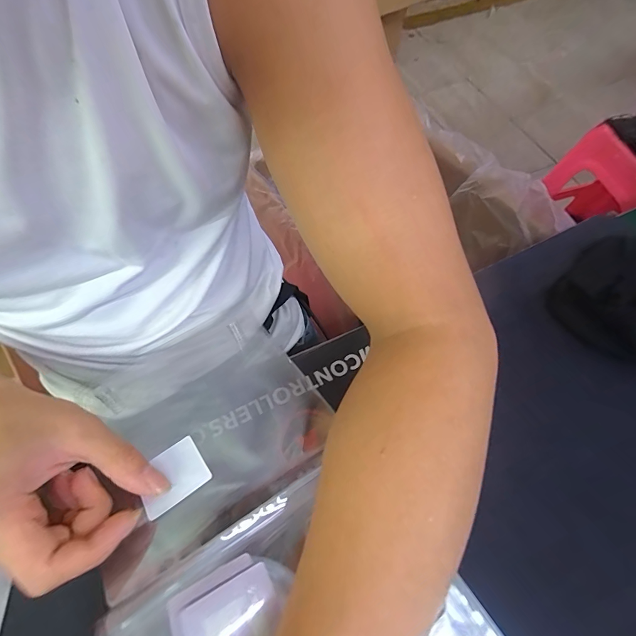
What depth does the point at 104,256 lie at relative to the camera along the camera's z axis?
0.250m

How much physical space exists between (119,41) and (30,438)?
202mm

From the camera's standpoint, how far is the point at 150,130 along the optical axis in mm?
189

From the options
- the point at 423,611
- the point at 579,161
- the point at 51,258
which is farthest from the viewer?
the point at 579,161

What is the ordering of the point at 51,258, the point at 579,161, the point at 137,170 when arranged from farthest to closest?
the point at 579,161 → the point at 51,258 → the point at 137,170

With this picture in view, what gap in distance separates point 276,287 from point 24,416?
260 mm

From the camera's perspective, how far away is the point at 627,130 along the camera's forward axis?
878 millimetres

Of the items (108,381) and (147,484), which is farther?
(108,381)

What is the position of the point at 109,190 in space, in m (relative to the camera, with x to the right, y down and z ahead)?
(-0.118, -0.072, 0.206)

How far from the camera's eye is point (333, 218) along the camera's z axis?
192mm

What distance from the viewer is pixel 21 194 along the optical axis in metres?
0.191

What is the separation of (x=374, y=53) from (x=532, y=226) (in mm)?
653

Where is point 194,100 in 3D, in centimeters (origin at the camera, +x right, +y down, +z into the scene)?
(-6.4, -11.1, 18.8)

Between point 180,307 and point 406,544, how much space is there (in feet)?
0.838

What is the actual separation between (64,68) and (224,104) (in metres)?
0.071

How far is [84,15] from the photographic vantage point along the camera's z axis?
14.7cm

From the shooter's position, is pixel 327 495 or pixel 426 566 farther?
pixel 327 495

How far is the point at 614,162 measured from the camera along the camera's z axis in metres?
0.824

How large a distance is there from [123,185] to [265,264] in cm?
20.9

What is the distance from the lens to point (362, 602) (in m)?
0.137

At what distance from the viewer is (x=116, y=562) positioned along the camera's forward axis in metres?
0.199

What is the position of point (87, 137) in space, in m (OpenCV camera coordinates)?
(-0.115, -0.090, 0.182)

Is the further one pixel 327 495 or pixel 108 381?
pixel 108 381
